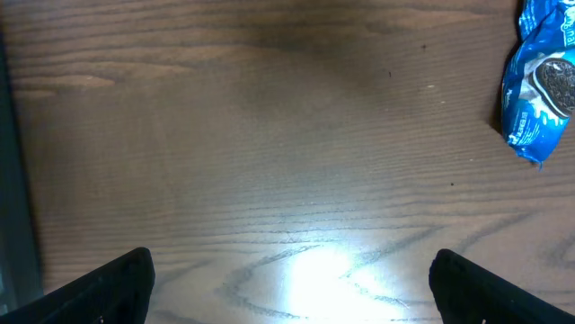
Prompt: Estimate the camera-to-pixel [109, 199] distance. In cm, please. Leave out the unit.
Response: 28.4

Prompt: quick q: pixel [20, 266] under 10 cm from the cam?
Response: no

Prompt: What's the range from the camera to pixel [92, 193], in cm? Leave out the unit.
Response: 28.5

